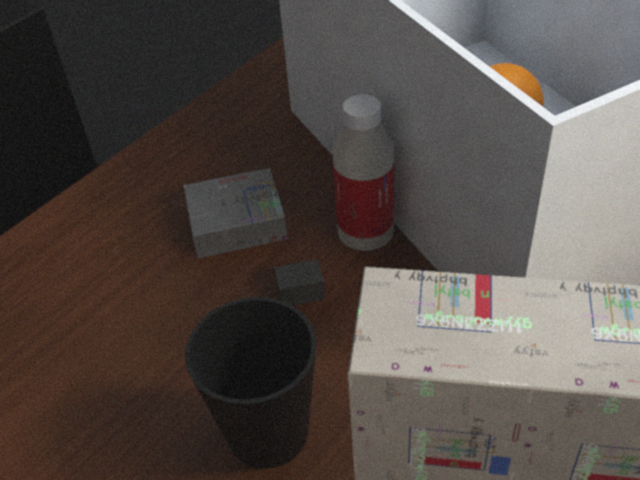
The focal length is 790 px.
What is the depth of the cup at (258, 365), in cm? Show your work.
Actual size ≈ 11.8 cm
Opposite edges: (225, 304), (303, 446)
Size in the image = sqrt((303 - 225)^2 + (446 - 304)^2) = 162 px
Distance from the camera = focal length * actual size / size in the image = 790 * 11.8 / 162 = 57.5 cm
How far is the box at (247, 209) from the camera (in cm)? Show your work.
Actual size ≈ 8.2 cm
Opposite edges: (190, 221), (280, 203)
Size in the image = sqrt((280 - 190)^2 + (221 - 203)^2) = 92 px
Distance from the camera = focal length * actual size / size in the image = 790 * 8.2 / 92 = 70.4 cm
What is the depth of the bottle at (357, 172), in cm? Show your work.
Actual size ≈ 4.9 cm
Opposite edges: (334, 172), (393, 172)
Size in the image = 393 - 334 = 59 px
Distance from the camera = focal length * actual size / size in the image = 790 * 4.9 / 59 = 65.6 cm
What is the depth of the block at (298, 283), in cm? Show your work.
Actual size ≈ 3.8 cm
Opposite edges: (277, 287), (322, 279)
Size in the image = sqrt((322 - 277)^2 + (287 - 279)^2) = 46 px
Distance from the camera = focal length * actual size / size in the image = 790 * 3.8 / 46 = 65.3 cm
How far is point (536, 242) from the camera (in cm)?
53.2
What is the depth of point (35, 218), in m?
0.761
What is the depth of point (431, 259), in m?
0.684
